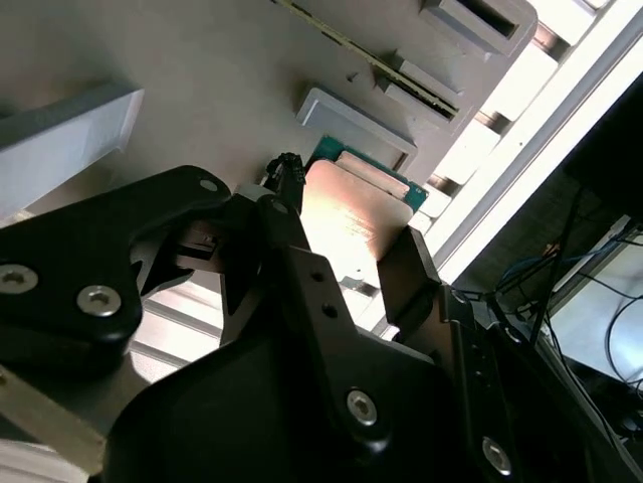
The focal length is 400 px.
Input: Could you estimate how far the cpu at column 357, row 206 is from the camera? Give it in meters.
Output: 0.148 meters, roughly.
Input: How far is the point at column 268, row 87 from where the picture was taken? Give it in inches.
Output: The point at column 268, row 87 sits about 7.2 inches away.
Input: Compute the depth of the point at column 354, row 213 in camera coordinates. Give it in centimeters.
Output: Approximately 15.0 centimeters.
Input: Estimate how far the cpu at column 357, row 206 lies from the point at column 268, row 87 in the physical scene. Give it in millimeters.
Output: Roughly 77 millimeters.
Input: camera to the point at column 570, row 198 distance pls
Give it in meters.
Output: Estimated at 1.122 meters.
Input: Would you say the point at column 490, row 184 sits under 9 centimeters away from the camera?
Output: Nope
